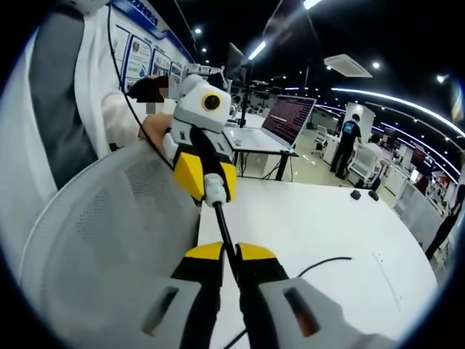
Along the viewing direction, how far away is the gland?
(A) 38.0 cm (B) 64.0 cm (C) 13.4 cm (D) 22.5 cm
C
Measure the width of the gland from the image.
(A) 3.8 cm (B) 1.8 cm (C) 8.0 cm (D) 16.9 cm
B
